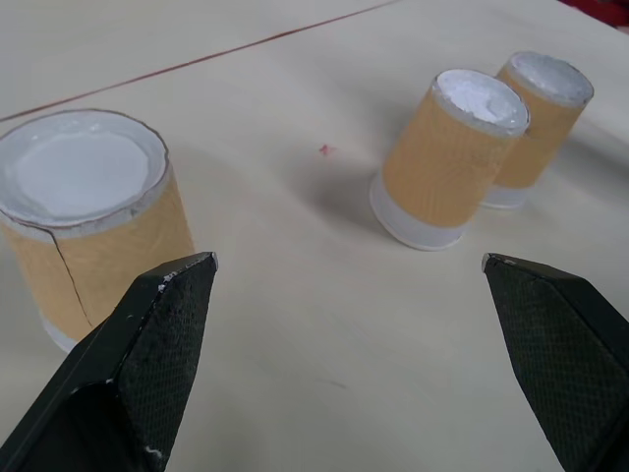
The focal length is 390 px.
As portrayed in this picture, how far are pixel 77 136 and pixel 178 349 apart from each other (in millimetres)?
104

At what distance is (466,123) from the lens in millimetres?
189

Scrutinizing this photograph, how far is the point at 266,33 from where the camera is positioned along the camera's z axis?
36.3 centimetres

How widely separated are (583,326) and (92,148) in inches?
5.96

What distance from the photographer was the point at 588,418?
64 millimetres

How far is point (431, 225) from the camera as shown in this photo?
0.229 meters

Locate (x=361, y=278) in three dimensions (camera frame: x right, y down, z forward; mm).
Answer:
(26, 24, 221)

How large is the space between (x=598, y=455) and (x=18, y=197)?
0.520ft

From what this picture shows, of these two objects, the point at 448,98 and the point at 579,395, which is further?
the point at 448,98

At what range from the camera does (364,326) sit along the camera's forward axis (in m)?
0.201

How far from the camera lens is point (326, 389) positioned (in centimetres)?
17.4

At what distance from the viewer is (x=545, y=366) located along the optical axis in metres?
0.075

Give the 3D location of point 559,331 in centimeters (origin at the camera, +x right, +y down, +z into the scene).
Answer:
(4.6, 1.8, 7.1)

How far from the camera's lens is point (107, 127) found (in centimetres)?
14.2

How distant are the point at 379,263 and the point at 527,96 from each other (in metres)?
0.132

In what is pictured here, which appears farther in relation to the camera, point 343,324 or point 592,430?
point 343,324

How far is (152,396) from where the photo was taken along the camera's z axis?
0.212 feet

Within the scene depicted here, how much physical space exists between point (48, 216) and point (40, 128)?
0.038 metres

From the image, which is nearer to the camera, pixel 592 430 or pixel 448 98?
pixel 592 430

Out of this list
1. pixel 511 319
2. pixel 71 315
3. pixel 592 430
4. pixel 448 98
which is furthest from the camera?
pixel 448 98

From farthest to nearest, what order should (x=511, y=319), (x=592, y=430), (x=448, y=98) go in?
(x=448, y=98) > (x=511, y=319) > (x=592, y=430)

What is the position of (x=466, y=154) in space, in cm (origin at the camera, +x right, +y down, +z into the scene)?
(7.8, -4.2, 19.8)
